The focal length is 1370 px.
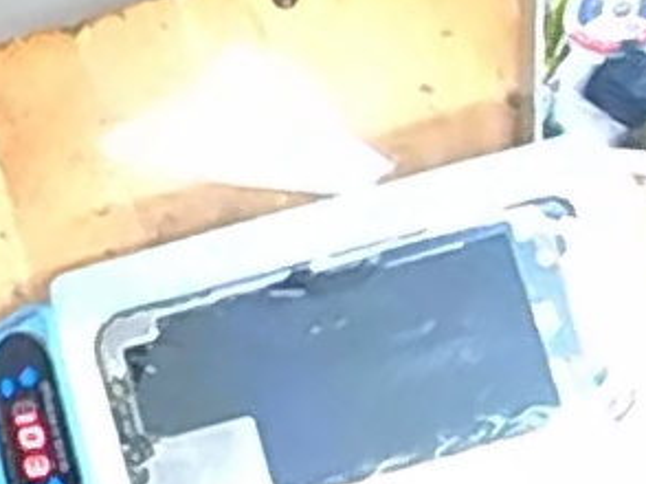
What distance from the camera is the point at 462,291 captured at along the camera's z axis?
43.4 cm

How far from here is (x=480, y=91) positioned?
0.598m

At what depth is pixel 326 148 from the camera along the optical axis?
0.587 metres

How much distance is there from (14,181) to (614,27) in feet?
0.858

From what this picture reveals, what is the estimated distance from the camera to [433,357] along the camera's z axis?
0.426 meters

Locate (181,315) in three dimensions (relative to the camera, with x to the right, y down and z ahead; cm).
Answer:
(-4.5, 2.3, 43.1)

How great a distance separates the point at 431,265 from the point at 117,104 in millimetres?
214

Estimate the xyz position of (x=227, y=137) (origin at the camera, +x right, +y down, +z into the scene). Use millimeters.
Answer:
(-41, -45, 591)

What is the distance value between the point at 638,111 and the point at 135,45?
0.218m

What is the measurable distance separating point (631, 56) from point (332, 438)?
0.234m

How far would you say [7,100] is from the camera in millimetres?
597

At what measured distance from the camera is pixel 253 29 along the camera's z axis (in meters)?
0.605

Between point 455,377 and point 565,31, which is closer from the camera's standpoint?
point 455,377

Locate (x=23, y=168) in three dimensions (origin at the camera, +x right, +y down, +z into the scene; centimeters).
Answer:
(-12.9, -3.2, 58.9)

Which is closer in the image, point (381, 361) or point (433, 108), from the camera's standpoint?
point (381, 361)

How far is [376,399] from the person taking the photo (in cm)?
42.2

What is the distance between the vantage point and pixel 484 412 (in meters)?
0.418

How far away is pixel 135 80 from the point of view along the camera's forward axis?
601mm

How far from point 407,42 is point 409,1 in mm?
20

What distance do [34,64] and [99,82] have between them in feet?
0.100

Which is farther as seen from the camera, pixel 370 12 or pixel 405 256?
pixel 370 12
